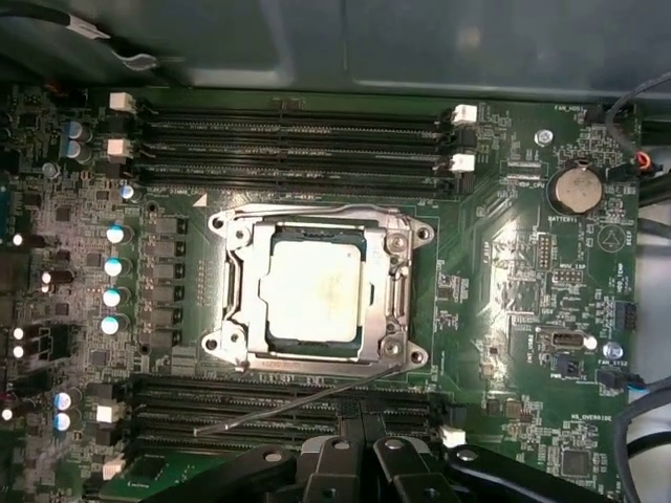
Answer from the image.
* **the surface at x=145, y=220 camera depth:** 19 centimetres
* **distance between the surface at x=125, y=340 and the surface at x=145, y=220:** 6 centimetres
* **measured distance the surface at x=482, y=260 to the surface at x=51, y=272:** 19 centimetres
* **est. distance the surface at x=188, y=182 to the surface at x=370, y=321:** 10 centimetres
